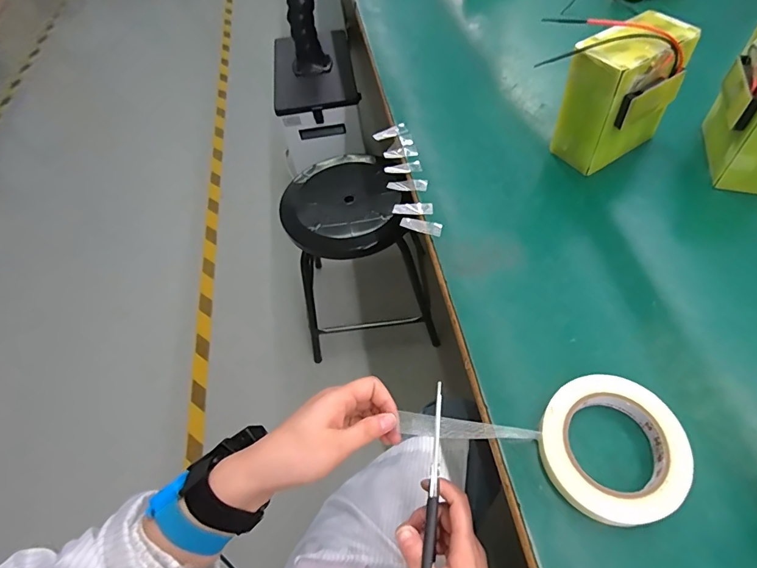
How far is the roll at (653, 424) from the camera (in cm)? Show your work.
Endpoints: (538, 452), (692, 452)
True size ~ 12.8 cm
Size in the image = 692 - 538 = 154 px
Focal length ~ 420 px
Depth = focal length * true size / size in the image = 420 * 12.8 / 154 = 34.9 cm
